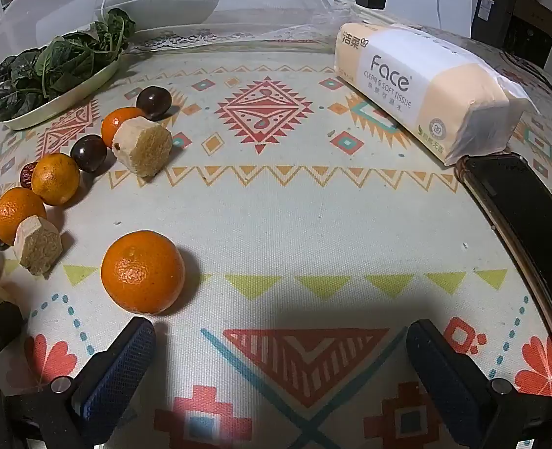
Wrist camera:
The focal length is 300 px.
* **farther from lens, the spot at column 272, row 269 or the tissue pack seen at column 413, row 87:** The tissue pack seen at column 413, row 87.
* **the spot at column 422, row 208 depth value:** 6.0 in.
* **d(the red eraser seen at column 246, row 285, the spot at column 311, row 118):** No red eraser in this image.
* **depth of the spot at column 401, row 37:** 6.9 in.
